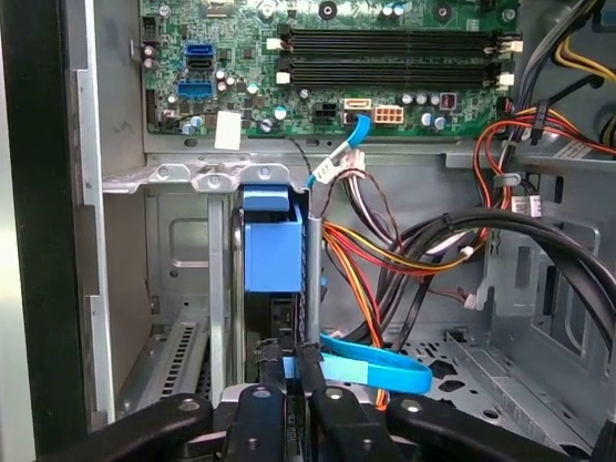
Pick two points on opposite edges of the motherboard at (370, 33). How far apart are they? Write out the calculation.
Actual span ≈ 24.1 cm
Endpoints: (141, 33), (515, 33)
Apparent span = 515 - 141 = 374 px
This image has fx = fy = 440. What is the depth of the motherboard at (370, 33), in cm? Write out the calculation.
Depth = focal length · actual span / apparent span = 440 · 24.1 / 374 = 28.4 cm
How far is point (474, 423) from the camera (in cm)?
10.0
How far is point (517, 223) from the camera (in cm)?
23.7
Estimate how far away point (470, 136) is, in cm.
30.2
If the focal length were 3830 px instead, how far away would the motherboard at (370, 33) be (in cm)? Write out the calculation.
Depth = focal length · actual span / apparent span = 3830 · 24.1 / 374 = 246.8 cm
